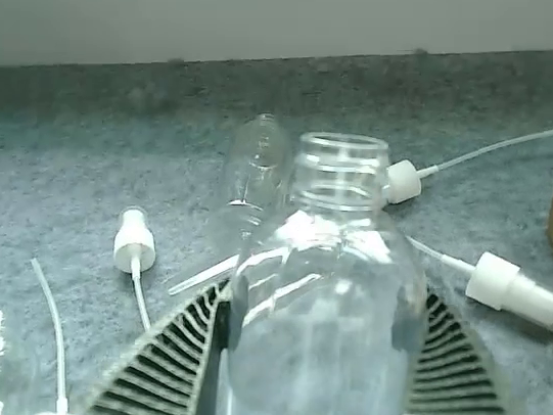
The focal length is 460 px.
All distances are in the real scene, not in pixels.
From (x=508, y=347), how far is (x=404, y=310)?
132 millimetres

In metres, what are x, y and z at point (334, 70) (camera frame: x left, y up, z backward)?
(-0.055, 0.129, -0.429)

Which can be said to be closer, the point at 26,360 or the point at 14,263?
the point at 26,360

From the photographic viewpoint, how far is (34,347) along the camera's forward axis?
24.8cm

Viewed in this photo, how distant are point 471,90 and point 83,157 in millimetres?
320

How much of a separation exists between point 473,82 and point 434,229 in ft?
0.57

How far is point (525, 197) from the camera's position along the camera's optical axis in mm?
273

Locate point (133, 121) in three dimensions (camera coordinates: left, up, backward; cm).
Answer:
(12.8, 7.8, -41.8)

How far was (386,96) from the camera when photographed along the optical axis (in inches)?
14.98

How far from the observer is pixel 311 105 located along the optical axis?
0.39 meters

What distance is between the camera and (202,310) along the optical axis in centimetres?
11.1

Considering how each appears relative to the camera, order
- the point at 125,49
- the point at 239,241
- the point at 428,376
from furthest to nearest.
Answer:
the point at 125,49 > the point at 239,241 > the point at 428,376

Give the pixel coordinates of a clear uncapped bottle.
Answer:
(323, 291)

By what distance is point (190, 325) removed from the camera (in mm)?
105

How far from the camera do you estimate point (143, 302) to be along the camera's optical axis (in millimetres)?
255

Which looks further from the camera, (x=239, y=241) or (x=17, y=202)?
(x=17, y=202)

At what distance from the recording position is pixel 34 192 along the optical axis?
0.36 meters

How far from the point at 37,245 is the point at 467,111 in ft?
1.05
